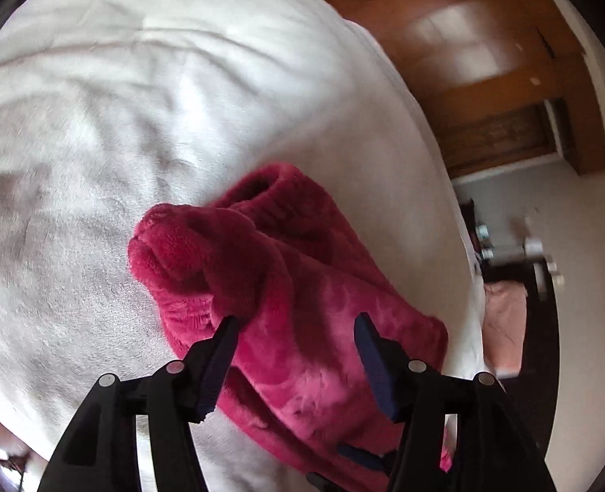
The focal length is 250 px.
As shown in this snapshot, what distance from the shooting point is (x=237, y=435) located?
0.597 feet

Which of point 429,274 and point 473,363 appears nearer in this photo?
point 429,274

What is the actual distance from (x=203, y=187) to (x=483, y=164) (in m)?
3.73

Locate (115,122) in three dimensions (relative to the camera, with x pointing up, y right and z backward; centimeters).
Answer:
(10.8, -15.9, -14.8)

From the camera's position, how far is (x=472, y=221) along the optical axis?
171.4cm

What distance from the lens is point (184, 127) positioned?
190 millimetres

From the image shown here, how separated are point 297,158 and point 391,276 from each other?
0.21 meters

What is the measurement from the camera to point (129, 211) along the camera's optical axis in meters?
0.16

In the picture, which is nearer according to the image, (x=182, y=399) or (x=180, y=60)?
(x=182, y=399)

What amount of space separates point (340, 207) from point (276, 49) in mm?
229

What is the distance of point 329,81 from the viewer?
0.30 m

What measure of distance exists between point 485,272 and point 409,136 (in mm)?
1831

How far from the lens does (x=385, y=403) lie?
68 mm

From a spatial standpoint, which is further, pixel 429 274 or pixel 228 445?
pixel 429 274

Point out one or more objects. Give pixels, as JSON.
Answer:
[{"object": "dark side table", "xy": [539, 351]}, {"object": "white blanket", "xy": [98, 129]}]

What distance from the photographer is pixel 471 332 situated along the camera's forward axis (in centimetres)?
63.4

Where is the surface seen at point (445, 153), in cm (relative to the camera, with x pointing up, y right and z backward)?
(131.6, 202.8, -293.6)

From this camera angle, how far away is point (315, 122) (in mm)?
280
